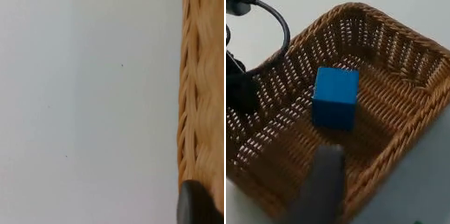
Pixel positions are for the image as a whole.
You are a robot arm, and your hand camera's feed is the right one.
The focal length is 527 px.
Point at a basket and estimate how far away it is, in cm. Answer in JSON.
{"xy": [421, 69], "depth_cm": 68.0}
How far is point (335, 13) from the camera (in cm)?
71.0
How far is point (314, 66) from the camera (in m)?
0.706
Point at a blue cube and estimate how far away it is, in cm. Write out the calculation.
Pixel: (336, 96)
Opposite edges: (331, 128), (337, 68)
Size in the image = √((337 - 331)² + (128 - 68)²) = 60 px
Actual size ≈ 7.4 cm
Depth = focal length · actual size / size in the image = 527 · 7.4 / 60 = 65.0 cm
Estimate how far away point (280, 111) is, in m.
0.674
